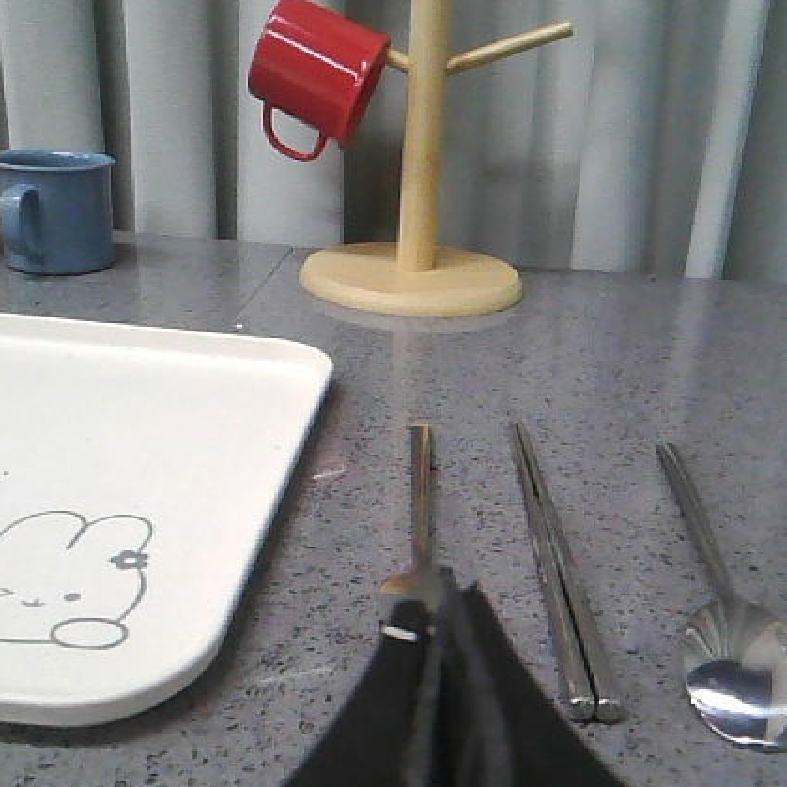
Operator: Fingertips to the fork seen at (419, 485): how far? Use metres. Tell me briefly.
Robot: 0.240 m, roughly.
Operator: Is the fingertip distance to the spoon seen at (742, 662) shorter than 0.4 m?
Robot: Yes.
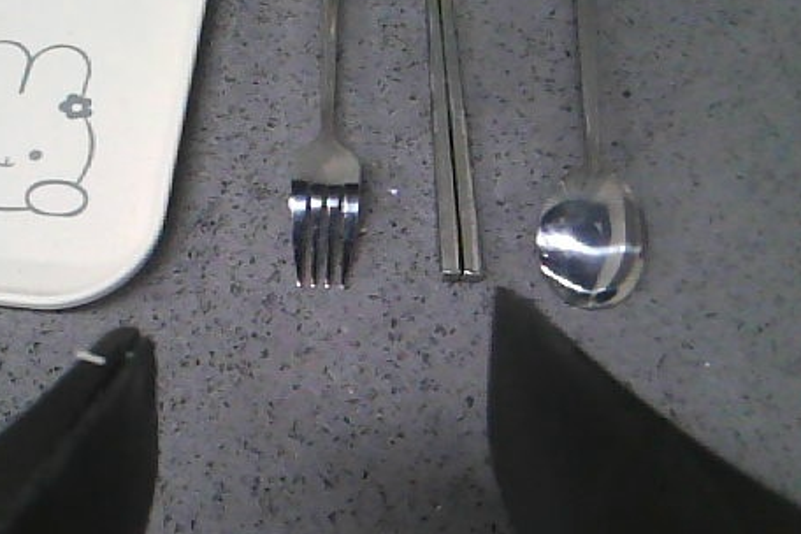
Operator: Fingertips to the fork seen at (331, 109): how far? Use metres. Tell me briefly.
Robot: 0.209 m, roughly.
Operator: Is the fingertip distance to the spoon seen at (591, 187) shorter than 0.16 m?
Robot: No.
